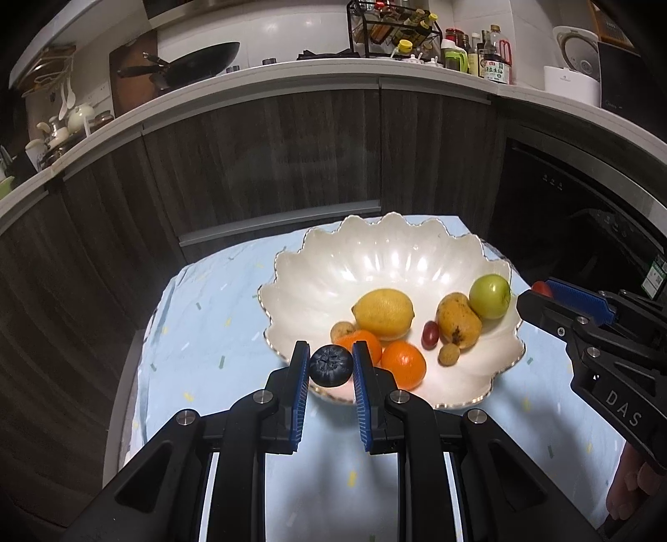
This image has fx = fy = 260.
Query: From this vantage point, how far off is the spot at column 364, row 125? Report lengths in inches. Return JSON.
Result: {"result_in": 20.7}
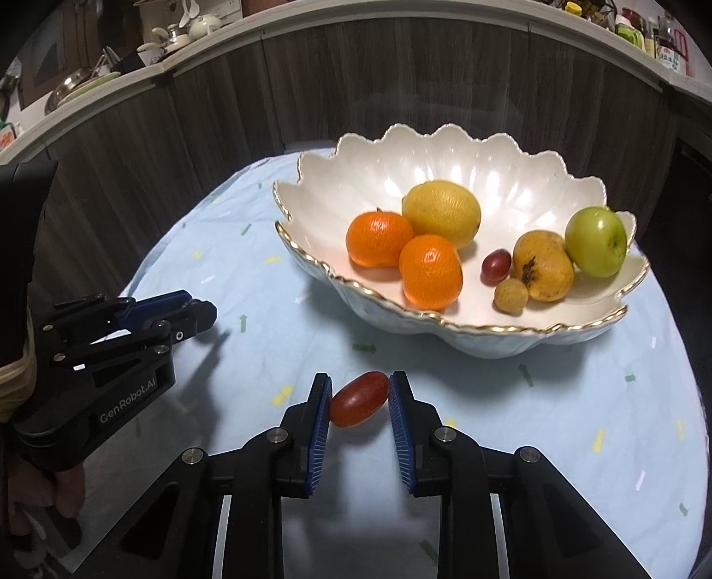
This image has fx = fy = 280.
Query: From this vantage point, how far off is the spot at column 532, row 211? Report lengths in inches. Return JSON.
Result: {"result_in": 9.2}
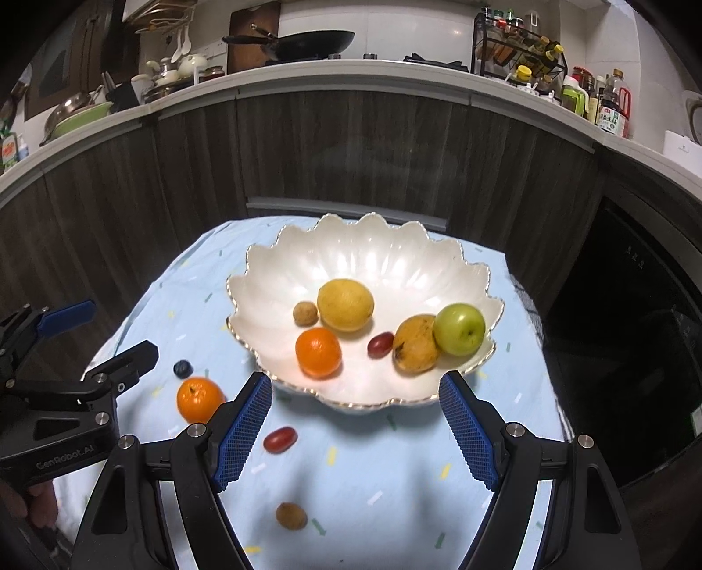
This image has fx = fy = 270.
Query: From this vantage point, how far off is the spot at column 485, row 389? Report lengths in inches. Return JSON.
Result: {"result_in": 9.5}
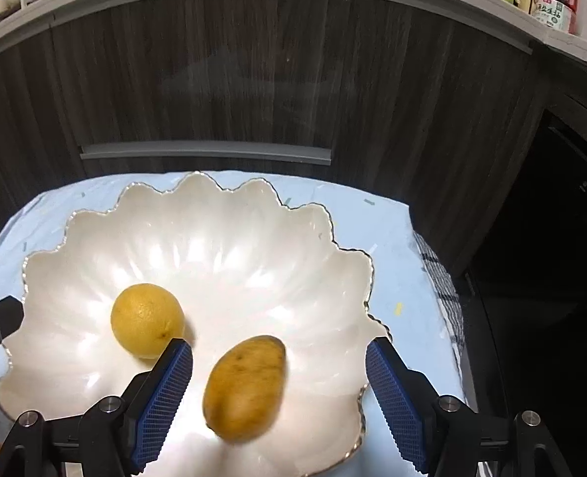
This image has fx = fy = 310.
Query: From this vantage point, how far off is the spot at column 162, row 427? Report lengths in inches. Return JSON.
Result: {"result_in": 2.9}
